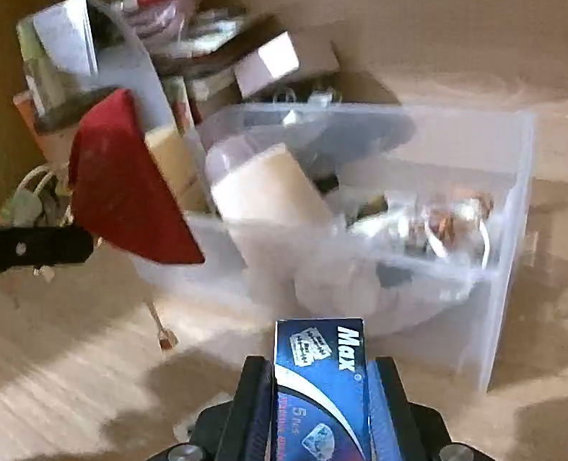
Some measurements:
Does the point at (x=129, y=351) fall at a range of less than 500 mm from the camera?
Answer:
Yes
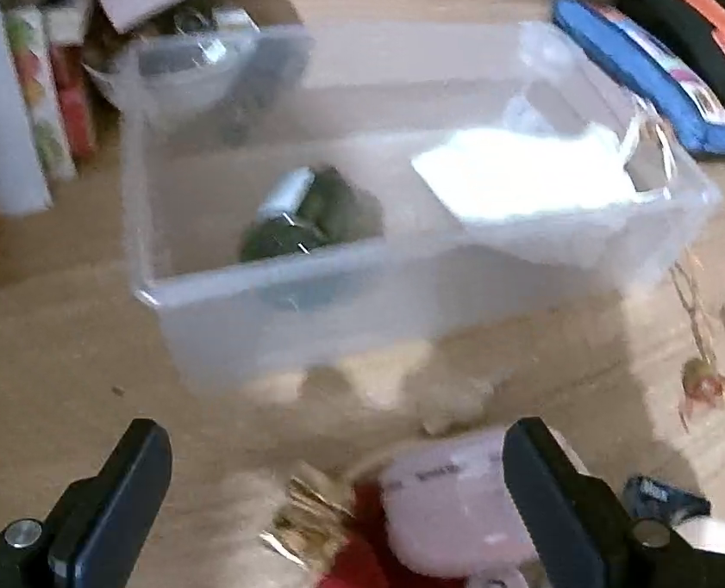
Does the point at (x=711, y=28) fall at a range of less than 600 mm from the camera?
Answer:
Yes
